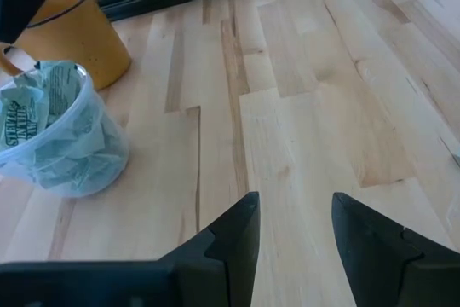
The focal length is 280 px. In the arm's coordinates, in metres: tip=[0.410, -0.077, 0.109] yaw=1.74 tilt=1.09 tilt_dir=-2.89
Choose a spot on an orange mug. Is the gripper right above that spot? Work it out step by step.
Orange mug: pixel (69, 33)
Spot straight below the gripper: (309, 282)
Offset right in the image ≈ -0.238 m
Offset up in the image ≈ 0.241 m
Image right, in the arm's axes = (cos(yaw), sin(yaw)) = (cos(1.74), sin(1.74)) = (-0.168, 0.986)
Image up, in the arm's axes = (-sin(yaw), cos(yaw)) = (-0.986, -0.168)
Move = offset right × image right + offset up × image up = -0.238 × (-0.168, 0.986) + 0.241 × (-0.986, -0.168) = (-0.198, -0.275) m
New position = tip + move = (0.410, -0.077) + (-0.198, -0.275) = (0.212, -0.352) m
Distance to move = √((-0.198)² + (-0.275)²) = 0.339 m
Lined up (within 0.02 m)? 0.339 ≥ 0.02, so no
